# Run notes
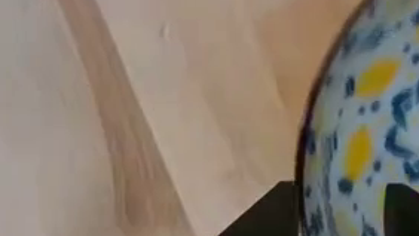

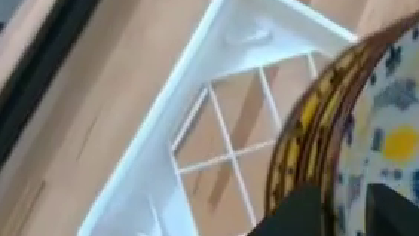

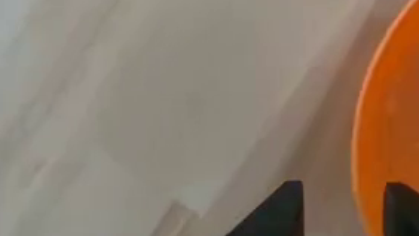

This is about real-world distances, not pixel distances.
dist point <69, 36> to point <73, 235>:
3 inches
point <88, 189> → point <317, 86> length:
4 inches
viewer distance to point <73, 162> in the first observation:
6 inches
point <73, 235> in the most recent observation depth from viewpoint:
7 inches
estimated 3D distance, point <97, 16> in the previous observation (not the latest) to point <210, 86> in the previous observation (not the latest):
7 inches
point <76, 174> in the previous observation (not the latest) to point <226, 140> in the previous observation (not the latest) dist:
4 inches
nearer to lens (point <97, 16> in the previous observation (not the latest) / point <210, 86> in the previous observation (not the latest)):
Point <210, 86> in the previous observation (not the latest)
